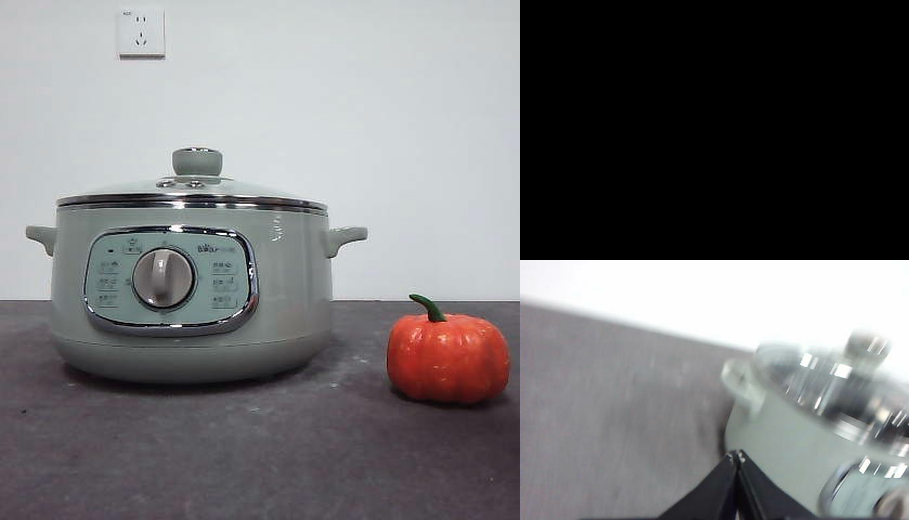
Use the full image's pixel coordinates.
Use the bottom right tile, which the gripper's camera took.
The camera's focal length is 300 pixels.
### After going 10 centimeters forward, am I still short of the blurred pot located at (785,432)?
Yes

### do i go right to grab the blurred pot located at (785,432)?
Yes

